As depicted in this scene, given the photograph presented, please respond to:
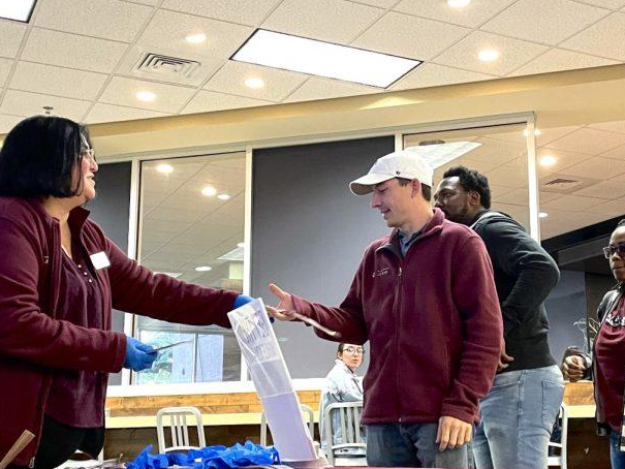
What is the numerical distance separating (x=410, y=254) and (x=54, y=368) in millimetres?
925

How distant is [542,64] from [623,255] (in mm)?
3717

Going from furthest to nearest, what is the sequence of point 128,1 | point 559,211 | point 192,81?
point 559,211
point 192,81
point 128,1

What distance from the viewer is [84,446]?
199 cm

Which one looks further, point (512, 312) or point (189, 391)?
point (189, 391)

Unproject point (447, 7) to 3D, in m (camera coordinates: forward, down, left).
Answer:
(5.67, -1.35, -0.81)

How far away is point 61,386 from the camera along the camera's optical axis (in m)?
1.86

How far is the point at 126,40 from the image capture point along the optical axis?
6.19m

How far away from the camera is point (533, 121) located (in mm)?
7247

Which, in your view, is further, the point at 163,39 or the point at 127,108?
the point at 127,108

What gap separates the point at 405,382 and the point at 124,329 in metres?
6.23

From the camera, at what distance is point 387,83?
22.5 feet

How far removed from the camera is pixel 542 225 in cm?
1135

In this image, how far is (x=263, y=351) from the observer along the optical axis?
59.6 inches

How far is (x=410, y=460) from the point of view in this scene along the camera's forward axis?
227 cm

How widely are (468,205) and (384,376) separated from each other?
97cm

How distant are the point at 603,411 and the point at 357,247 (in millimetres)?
4755

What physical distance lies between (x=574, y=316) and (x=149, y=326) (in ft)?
20.6

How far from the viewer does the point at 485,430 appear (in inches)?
112

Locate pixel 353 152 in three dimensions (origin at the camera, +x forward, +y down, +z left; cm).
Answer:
(786, -67, -35)

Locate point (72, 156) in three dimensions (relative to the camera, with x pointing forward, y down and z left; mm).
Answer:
(2009, -156, 482)

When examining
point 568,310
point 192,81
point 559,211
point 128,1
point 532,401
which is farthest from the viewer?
point 568,310
